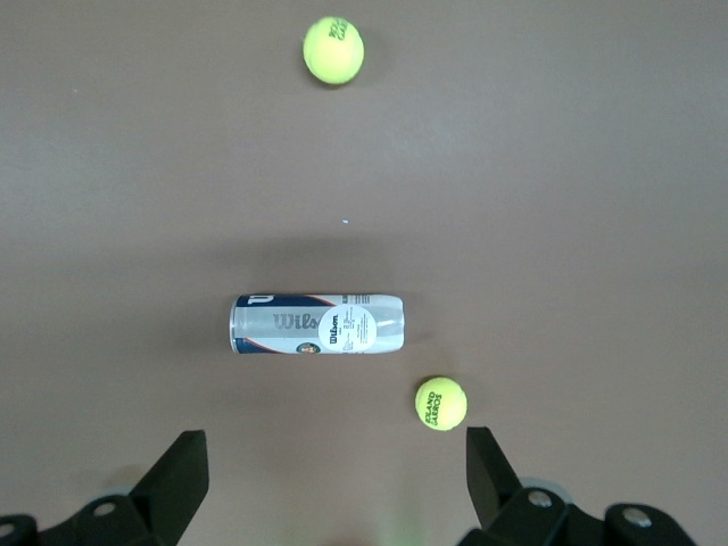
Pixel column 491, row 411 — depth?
About 63.8 centimetres.

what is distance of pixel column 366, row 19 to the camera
About 52.6 centimetres.

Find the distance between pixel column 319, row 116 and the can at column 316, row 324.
About 25.8 centimetres.

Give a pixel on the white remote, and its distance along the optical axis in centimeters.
White remote not found.

